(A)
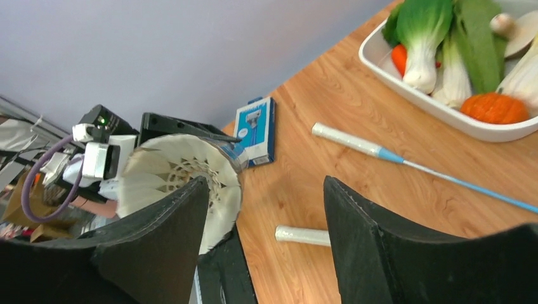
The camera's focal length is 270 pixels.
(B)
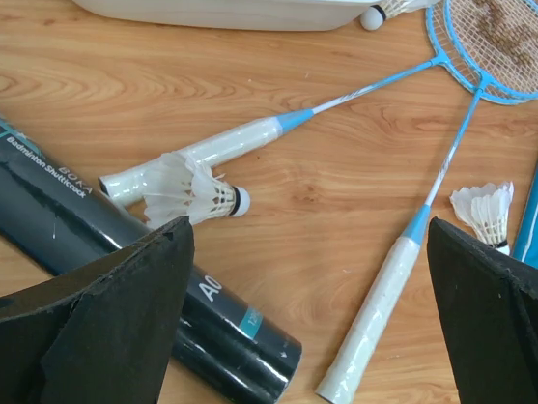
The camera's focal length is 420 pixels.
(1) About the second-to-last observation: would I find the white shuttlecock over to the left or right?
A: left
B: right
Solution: A
